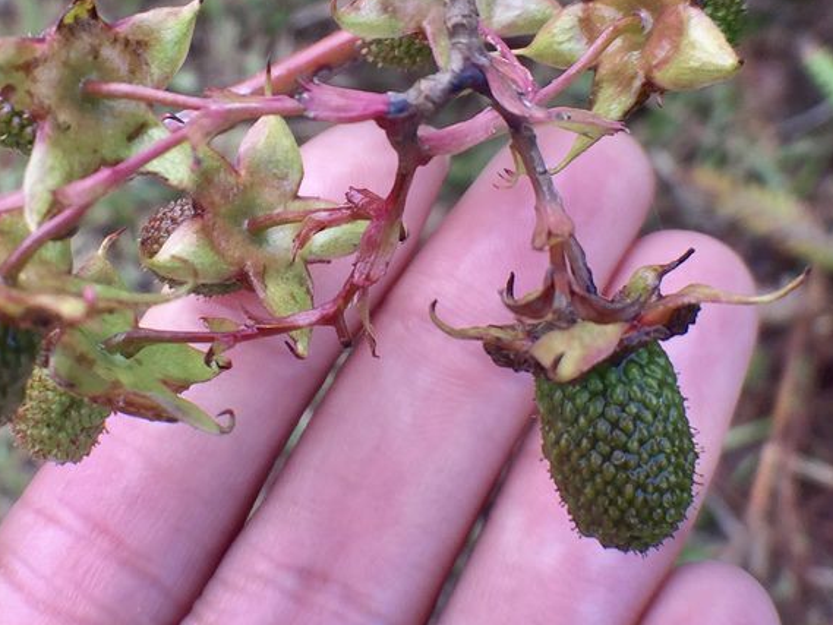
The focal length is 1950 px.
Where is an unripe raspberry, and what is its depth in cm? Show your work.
Location: (621, 448)
Opposite edges: (609, 363), (636, 549)
Span in the image = √((636 - 609)² + (549 - 363)²) = 188 px
Actual span ≈ 1.7 cm
Distance = focal length · actual span / span in the image = 1950 · 1.7 / 188 = 17.6 cm
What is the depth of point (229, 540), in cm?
26.9
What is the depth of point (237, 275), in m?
0.196
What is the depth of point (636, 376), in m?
0.181
